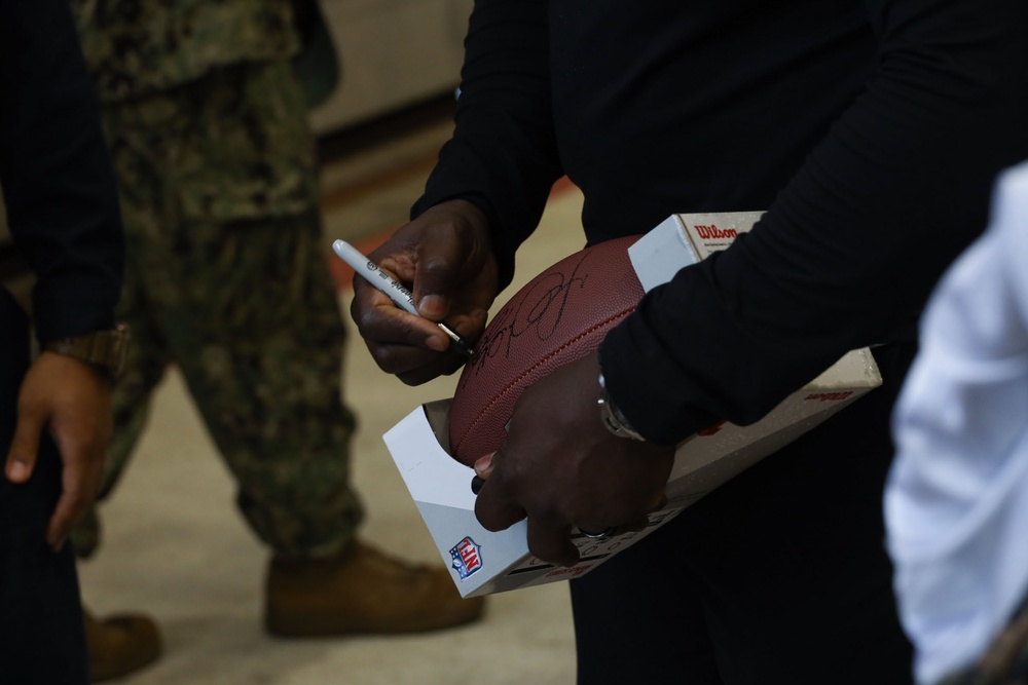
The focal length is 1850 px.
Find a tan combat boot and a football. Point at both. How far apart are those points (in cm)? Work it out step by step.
Tan combat boot: at (361, 596), depth ≈ 218.0 cm
Football: at (540, 340), depth ≈ 117.6 cm
Difference in the image plane ≈ 35.9 cm
Depth difference = 218.0 − 117.6 = 100.4 cm
Straight-line distance = √(difference in the image plane² + depth difference²) = √(35.9² + 100.4²) = 106.6 cm
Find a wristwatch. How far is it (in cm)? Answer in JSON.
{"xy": [96, 349], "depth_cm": 146.3}
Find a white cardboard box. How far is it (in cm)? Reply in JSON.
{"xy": [689, 466], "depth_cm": 112.2}
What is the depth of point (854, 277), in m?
1.021
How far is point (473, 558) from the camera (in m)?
1.164
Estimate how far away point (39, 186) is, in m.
1.460
